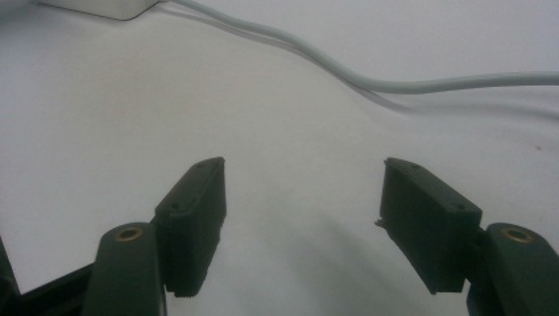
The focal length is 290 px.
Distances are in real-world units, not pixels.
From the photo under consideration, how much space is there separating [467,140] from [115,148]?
0.789 ft

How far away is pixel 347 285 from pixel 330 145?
87mm

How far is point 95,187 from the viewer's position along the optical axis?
7.38 inches

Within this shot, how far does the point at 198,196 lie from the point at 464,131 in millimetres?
183

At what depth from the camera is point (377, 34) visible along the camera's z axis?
25.9 cm

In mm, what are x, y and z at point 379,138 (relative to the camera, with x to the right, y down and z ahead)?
(66, -12, 190)

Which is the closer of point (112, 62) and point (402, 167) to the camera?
point (402, 167)

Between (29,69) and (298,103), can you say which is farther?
(29,69)

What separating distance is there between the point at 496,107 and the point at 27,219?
1.040 ft

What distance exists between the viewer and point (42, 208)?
182 millimetres

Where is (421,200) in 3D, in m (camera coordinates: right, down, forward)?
(0.041, 0.013, 0.083)

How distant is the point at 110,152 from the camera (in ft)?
0.672

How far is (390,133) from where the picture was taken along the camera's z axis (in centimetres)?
19.2

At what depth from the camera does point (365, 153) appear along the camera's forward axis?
18.4 centimetres

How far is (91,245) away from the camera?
0.538 feet

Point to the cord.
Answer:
(369,79)

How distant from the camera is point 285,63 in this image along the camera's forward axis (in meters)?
0.245

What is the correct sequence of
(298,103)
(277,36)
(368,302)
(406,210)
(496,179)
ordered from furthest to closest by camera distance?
(277,36)
(298,103)
(496,179)
(368,302)
(406,210)
